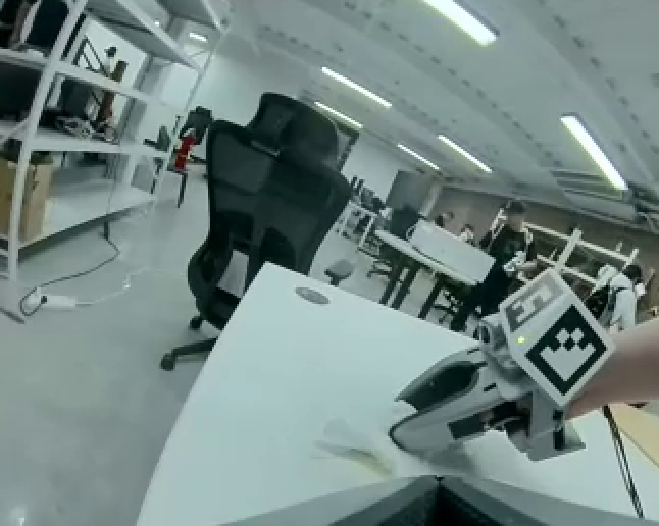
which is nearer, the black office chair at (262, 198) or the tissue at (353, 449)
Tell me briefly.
It looks like the tissue is nearer.
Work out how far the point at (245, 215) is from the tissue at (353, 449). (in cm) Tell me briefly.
That's roughly 92.0cm.
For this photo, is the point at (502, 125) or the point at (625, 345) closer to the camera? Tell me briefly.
That's the point at (625, 345).
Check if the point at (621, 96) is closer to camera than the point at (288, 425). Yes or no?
no
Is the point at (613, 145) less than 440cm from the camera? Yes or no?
yes
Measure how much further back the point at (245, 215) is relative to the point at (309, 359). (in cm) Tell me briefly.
71.3cm.
